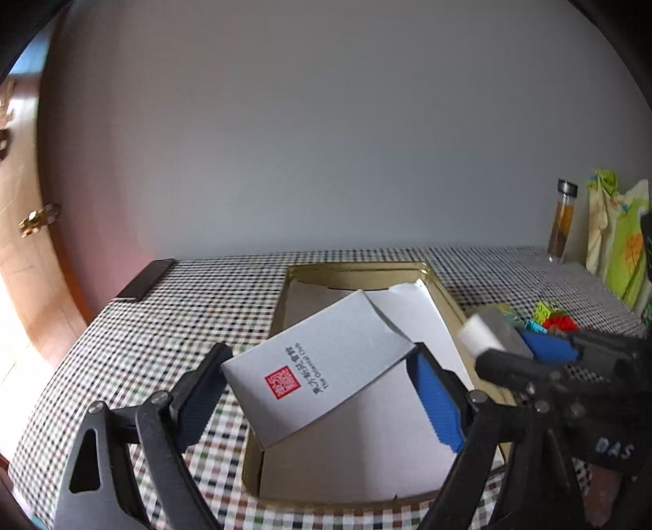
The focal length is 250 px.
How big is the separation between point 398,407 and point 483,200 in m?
0.497

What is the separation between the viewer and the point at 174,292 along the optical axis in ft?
1.243

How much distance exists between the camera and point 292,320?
28.9 centimetres

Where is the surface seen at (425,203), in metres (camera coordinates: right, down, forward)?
(0.221, -0.155, 0.466)

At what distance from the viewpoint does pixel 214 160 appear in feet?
1.397

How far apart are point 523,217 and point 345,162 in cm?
48.1

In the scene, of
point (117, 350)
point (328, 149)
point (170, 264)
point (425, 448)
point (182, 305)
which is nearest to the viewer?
point (425, 448)

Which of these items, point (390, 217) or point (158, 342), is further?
point (390, 217)

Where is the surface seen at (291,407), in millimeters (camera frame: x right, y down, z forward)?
(-10, 50, 87)

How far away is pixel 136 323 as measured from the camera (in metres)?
0.304

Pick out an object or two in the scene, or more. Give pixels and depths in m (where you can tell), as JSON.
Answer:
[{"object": "charger", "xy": [493, 334]}, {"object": "bottle", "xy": [562, 220]}, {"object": "dark phone", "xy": [145, 279], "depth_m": 0.410}, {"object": "red seal", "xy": [283, 383], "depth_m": 0.093}, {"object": "gold tin tray", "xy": [359, 267], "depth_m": 0.348}]

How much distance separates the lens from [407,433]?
165mm

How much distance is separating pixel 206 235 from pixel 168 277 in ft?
0.414

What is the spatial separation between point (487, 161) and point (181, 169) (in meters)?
0.660

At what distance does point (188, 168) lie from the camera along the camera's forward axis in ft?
1.413

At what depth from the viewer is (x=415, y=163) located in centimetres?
42.8

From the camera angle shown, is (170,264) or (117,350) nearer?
(117,350)

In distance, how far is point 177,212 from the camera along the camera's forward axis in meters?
0.475
